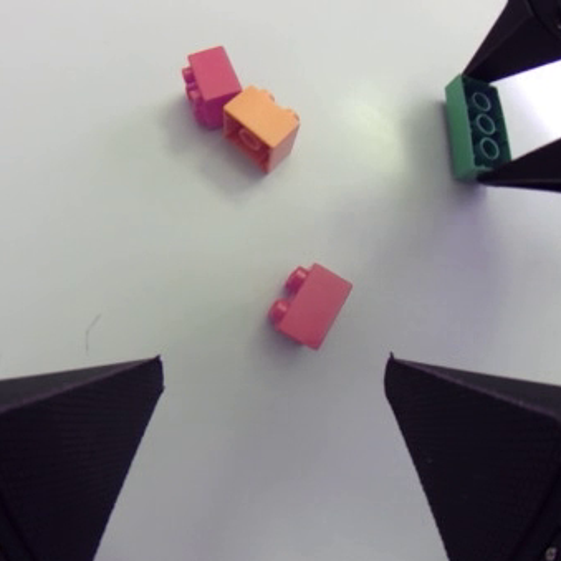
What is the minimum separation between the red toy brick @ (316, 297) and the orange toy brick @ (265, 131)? 0.051 m.
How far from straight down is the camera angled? 8 deg.
